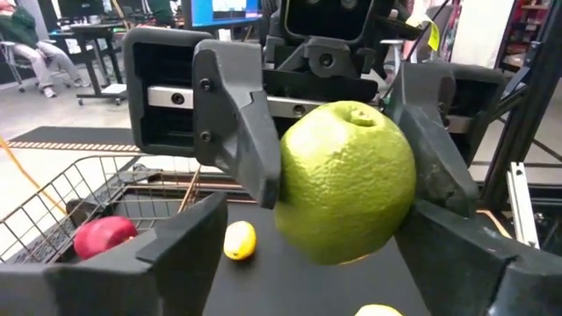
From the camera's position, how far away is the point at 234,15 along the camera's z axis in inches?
42.38

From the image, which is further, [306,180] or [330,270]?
[330,270]

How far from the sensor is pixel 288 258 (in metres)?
0.446

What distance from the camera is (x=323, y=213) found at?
0.264 feet

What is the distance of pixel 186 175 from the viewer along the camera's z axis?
0.629 m

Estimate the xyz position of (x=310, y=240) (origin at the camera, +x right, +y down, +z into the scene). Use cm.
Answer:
(0.8, 2.4, 8.6)

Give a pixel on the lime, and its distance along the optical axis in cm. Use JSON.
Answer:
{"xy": [347, 185], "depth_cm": 7.9}

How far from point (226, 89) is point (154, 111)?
6.2 centimetres

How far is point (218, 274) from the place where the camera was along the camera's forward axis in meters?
0.422

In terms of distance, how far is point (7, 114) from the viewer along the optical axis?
139.61 inches

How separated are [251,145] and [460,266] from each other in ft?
0.213

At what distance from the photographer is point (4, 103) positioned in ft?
12.897

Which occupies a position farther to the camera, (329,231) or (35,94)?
(35,94)

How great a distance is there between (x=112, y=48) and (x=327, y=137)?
4454 millimetres

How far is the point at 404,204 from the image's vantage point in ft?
0.278

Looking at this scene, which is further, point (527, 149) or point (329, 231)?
point (527, 149)

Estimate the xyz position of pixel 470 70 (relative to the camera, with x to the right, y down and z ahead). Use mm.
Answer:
(96, -46, 144)

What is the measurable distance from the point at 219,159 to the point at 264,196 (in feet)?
0.202
